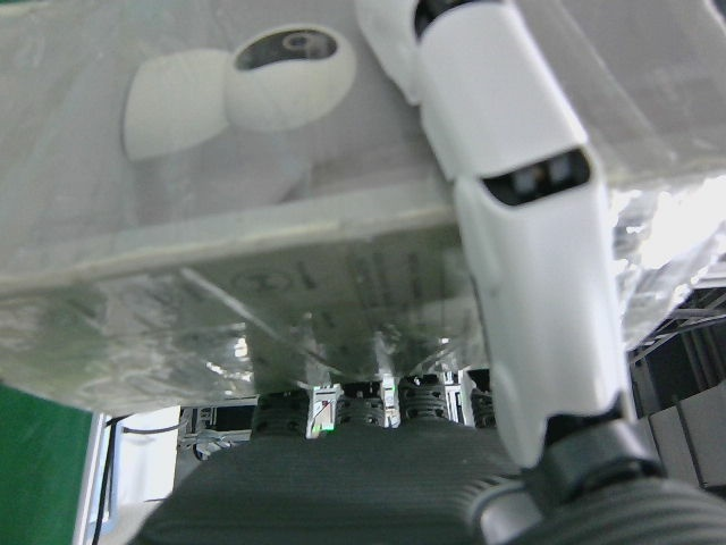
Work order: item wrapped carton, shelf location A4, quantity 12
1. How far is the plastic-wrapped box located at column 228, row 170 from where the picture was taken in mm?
102
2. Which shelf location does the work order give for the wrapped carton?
A4
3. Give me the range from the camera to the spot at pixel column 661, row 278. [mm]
118
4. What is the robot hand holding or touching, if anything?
A box wrapped in clear plastic
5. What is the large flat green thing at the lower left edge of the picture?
A plain green surface
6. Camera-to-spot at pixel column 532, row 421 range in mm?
80
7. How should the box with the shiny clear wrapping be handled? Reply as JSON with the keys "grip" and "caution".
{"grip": "hold it firmly but gently by its sides", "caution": "the loose plastic film may slip or snag, so avoid squeezing hard or pulling on it"}
